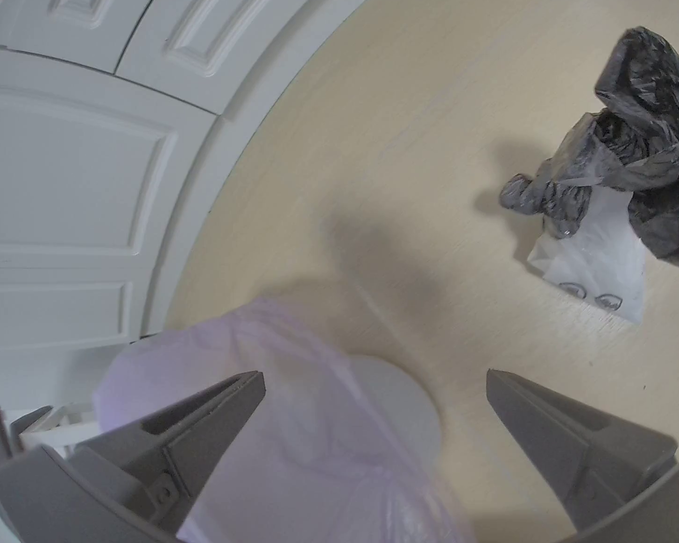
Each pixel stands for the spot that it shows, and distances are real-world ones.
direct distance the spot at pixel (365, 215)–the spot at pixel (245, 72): 29.7 cm
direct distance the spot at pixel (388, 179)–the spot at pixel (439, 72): 15.0 cm
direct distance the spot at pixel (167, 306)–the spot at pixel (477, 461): 85.2 cm
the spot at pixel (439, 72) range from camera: 21.7 cm
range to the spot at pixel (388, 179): 26.5 cm
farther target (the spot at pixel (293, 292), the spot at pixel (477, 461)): The spot at pixel (293, 292)
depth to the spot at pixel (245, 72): 29.3 cm
